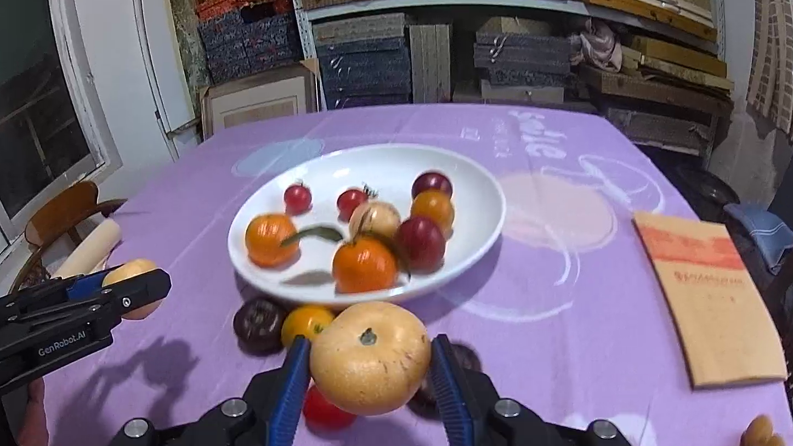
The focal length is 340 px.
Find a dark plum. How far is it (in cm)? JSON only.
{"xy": [260, 325], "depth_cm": 22.6}
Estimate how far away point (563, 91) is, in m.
1.070
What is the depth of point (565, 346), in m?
0.197
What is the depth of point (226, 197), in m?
0.447
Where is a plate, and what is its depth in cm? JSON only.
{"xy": [479, 174], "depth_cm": 32.0}
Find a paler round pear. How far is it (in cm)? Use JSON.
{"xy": [369, 361], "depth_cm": 10.7}
